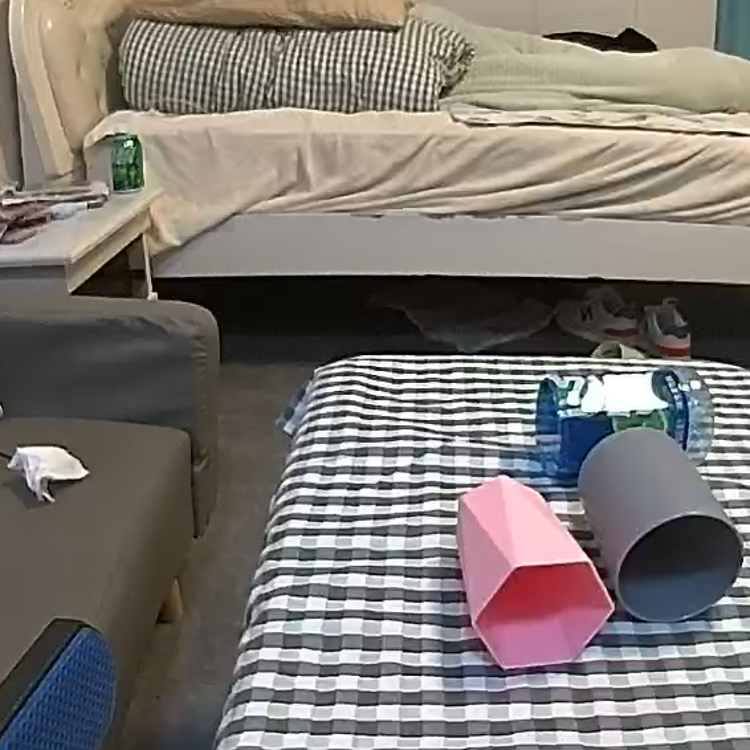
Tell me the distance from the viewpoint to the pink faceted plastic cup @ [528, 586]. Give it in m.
Approx. 0.367 meters.

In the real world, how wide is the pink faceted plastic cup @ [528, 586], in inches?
Approx. 2.4 inches.

